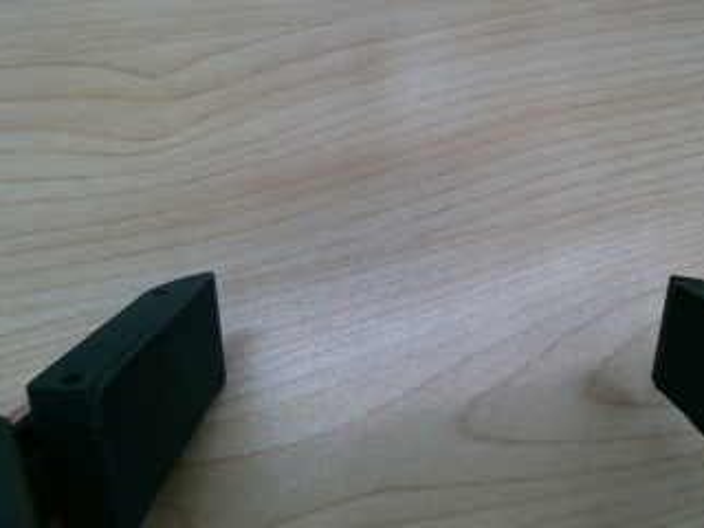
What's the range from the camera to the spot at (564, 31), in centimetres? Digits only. 15.4
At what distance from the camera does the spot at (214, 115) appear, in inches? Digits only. 5.4
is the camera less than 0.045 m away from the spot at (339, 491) nope
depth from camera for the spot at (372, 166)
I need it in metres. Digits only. 0.127
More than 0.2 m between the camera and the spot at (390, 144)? nope
